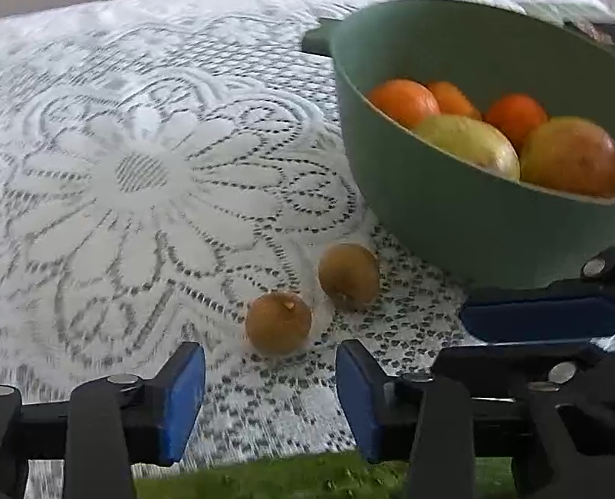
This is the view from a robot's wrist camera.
(1) In three-dimensional space, how far apart are the surface at (1, 325) and the surface at (20, 440)? Use centimeters. Answer in JSON.
Solution: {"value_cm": 16.0}
(2) Estimate how far from the lens the surface at (486, 370) is. Use centimeters. Answer in JSON.
Solution: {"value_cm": 15.0}
(3) If you measured from the camera, would the surface at (20, 440) or the surface at (210, 385) be closer? Answer in JSON.
Solution: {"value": "surface at (20, 440)"}
(4) Measure how far the surface at (486, 370) and the surface at (392, 231) are from each other. Use centimeters. Answer in JSON.
Solution: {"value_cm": 11.9}
(5) Is distance camera to the surface at (258, 192) smaller than 10 cm? Answer in JSON.
Solution: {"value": false}
(6) Need depth of the surface at (1, 325) from the camera. Use centimeters. Answer in JSON.
Solution: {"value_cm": 22.2}
(7) Using depth, how far is the surface at (210, 385) from the surface at (258, 192)? Use centimeters. Answer in JSON.
Solution: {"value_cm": 12.0}
